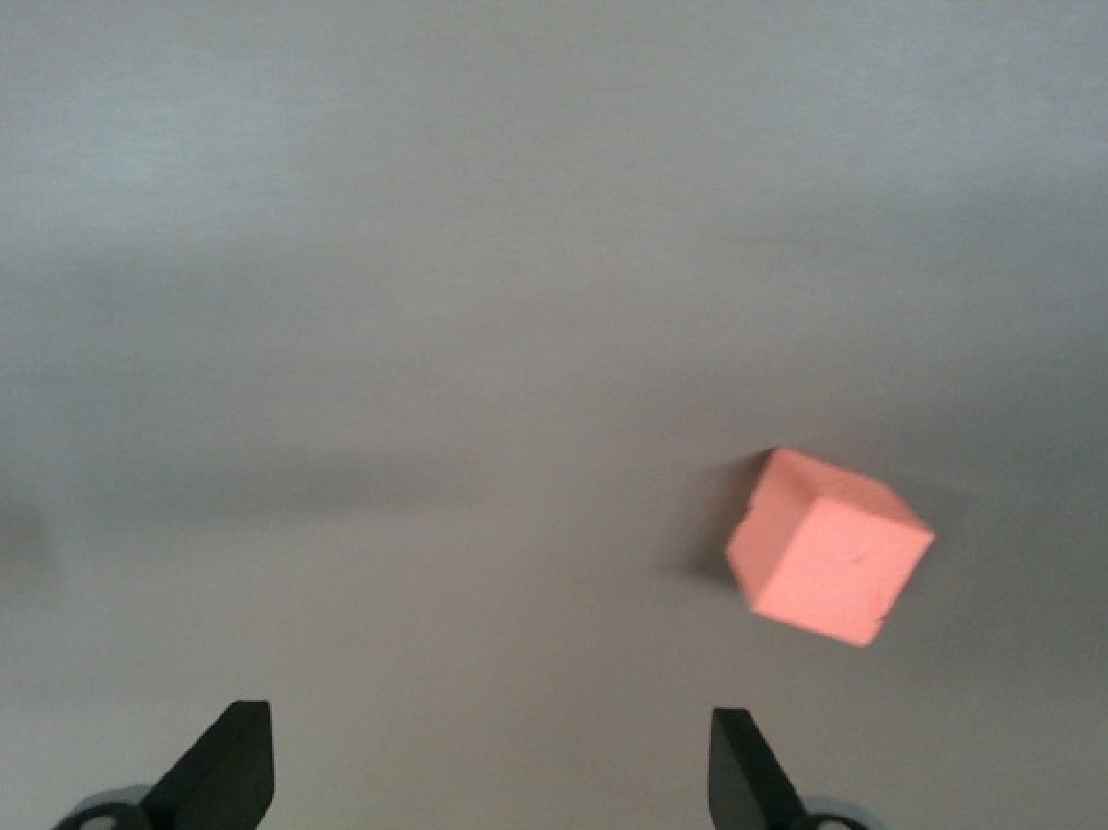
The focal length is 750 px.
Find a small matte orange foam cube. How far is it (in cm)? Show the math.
Position in the image: (825, 551)
Endpoints: (747, 514), (901, 586)
Size in pixels = √((901 - 747)² + (586 - 514)²) = 170 px
Actual size ≈ 7.7 cm
Depth = focal length × actual size / size in pixels = 750 × 7.7 / 170 = 34.0 cm
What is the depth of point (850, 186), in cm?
32.5
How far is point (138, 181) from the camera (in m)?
0.336
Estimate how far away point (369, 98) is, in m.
0.320
